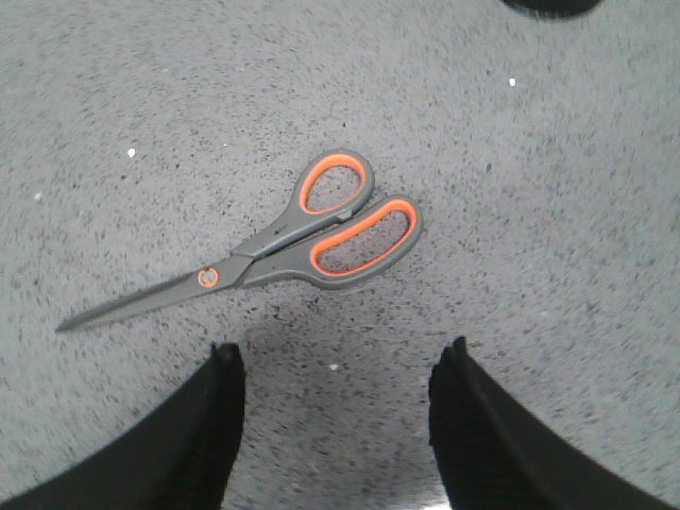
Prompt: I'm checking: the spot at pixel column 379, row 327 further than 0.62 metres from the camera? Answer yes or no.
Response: no

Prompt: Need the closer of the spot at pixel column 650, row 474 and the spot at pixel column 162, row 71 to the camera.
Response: the spot at pixel column 650, row 474

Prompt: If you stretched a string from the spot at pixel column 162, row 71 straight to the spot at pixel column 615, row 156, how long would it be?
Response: 0.284 metres

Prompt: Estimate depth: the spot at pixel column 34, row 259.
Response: 0.290 metres

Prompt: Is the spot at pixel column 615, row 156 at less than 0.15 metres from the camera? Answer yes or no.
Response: no

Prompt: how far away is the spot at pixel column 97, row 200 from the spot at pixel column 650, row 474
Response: 0.321 metres

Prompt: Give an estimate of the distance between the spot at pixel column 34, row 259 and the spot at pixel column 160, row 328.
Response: 0.083 metres

